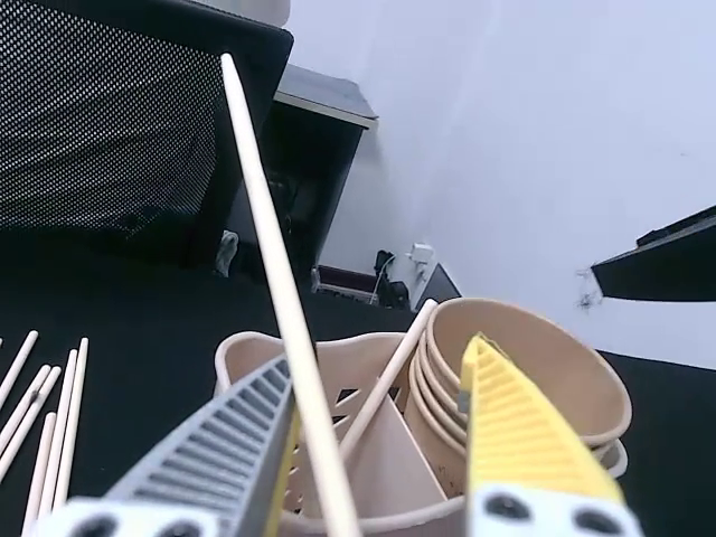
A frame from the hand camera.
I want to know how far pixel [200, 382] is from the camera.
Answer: 38.8 cm
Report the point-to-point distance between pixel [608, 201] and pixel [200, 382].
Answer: 83.7 cm
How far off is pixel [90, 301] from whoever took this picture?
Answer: 42.9 cm
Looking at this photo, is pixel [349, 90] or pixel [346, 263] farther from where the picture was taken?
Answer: Pixel [346, 263]
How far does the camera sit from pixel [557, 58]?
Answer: 109.1 cm
